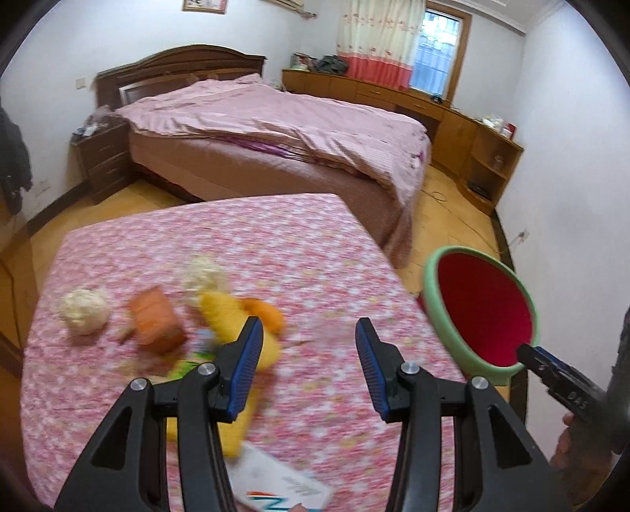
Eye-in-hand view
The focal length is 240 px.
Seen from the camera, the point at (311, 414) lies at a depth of 18.8 cm.
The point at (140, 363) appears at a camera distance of 18.7 cm.
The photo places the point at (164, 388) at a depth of 6.7 cm.
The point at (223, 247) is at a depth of 32.3 cm.
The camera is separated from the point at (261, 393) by 19.5 cm.
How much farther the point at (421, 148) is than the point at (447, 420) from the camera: 113.1 cm.
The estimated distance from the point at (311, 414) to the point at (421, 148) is 157.4 cm.
